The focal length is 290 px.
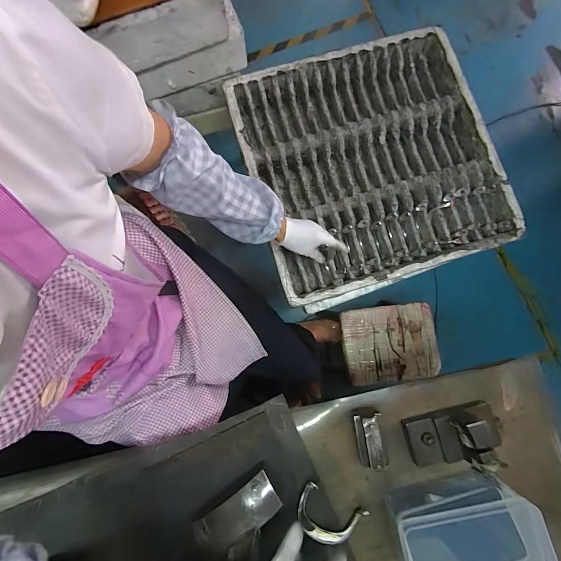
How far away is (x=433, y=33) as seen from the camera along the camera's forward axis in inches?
26.91

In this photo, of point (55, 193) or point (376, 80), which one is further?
point (376, 80)

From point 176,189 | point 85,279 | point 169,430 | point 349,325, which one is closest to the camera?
point 85,279

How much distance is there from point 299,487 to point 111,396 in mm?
313

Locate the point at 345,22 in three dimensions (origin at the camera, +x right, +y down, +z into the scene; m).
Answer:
(0.338, -1.347, 1.456)

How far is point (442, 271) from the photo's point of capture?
1.322 m

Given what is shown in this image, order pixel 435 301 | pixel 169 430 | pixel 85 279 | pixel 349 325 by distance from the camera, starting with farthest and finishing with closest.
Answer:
1. pixel 435 301
2. pixel 349 325
3. pixel 169 430
4. pixel 85 279

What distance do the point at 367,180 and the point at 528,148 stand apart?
1.361 metres

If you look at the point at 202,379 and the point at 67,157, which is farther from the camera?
the point at 202,379

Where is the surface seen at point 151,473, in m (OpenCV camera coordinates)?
(-0.193, 0.287, 0.436)

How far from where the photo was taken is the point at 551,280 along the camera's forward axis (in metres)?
1.259

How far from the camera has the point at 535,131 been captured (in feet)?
4.690

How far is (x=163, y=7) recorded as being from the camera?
1.540 feet

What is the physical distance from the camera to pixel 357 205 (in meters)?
0.643

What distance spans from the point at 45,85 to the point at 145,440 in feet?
1.629

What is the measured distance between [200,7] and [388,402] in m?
0.731

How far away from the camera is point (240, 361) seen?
0.582 metres

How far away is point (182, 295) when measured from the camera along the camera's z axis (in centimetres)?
46.4

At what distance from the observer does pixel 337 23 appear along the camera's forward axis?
1.484 metres

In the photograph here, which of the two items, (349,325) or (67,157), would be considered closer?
(67,157)

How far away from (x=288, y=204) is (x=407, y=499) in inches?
23.47

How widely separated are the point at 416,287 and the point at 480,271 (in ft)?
0.900

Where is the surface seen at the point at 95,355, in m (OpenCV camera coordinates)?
(-0.196, 0.079, 0.306)
